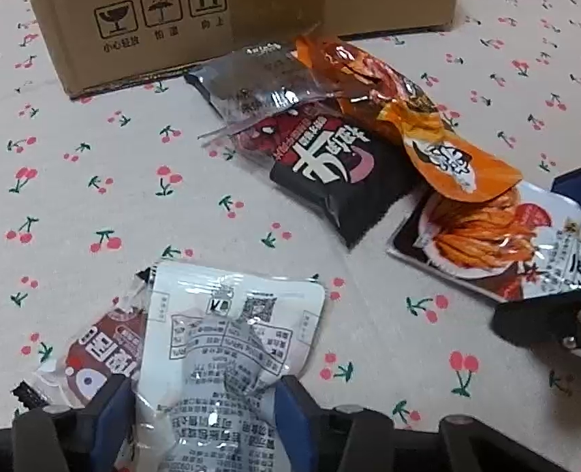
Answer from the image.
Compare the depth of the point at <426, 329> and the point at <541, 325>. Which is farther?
point at <426, 329>
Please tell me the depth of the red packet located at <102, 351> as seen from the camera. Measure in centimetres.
16.6
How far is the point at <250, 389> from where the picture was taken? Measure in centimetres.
14.8
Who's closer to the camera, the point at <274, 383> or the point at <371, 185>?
point at <274, 383>
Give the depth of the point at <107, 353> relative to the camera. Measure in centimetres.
16.5
